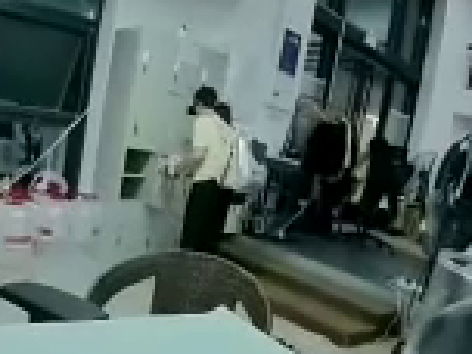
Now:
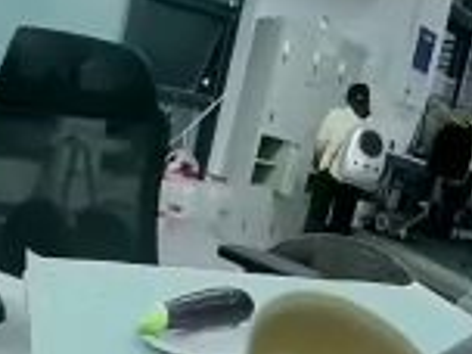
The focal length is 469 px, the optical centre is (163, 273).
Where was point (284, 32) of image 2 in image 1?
[142, 42]
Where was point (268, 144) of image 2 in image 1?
[135, 157]
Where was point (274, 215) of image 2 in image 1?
[148, 228]
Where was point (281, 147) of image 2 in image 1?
[148, 159]
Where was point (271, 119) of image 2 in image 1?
[136, 131]
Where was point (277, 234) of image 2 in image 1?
[151, 247]
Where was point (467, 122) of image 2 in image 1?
[338, 120]
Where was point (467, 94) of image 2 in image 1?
[337, 93]
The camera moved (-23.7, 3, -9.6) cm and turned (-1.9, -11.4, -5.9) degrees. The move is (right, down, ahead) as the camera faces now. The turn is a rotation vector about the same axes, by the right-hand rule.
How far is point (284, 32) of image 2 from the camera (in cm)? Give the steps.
Match in image 1: (142, 42)
Lens distortion: too large to triangulate
Estimated depth ≈ 317.4 cm
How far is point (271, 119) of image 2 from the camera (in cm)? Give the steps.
Match in image 1: (136, 131)
Lens distortion: too large to triangulate
Estimated depth ≈ 340.0 cm
